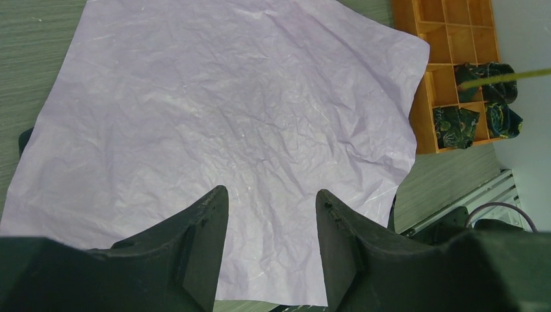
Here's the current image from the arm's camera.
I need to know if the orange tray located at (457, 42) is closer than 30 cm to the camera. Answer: No.
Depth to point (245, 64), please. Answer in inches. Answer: 17.4 in.
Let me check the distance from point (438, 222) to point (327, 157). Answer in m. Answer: 0.308 m.
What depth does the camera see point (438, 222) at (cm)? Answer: 58.3 cm.
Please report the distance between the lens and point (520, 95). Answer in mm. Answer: 648 mm.
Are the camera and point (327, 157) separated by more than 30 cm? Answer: Yes.
